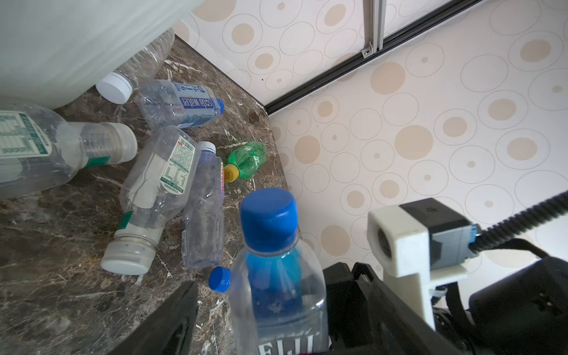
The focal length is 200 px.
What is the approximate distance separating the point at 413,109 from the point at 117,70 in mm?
747

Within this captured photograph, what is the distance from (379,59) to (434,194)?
1.497 ft

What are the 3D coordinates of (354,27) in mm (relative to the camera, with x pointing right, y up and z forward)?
(217, 414, 587)

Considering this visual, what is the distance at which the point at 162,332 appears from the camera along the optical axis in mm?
66

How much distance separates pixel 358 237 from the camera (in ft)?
2.266

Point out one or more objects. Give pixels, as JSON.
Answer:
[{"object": "blue cap", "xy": [268, 215]}, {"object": "soda water bottle", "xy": [181, 104]}]

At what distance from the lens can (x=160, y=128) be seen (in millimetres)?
283

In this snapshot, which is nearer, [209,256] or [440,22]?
[209,256]

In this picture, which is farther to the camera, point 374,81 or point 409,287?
point 374,81

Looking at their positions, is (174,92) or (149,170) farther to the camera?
(174,92)

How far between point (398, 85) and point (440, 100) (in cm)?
13.2

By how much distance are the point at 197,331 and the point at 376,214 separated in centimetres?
27.2

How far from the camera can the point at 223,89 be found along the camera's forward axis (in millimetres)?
522

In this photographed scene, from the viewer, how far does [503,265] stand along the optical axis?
21.56 inches

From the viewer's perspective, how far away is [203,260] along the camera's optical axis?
25.6cm

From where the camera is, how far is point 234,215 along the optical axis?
405 mm

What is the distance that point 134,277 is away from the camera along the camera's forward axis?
0.217m

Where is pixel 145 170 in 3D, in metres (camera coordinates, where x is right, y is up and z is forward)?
(-0.147, 0.007, 0.215)
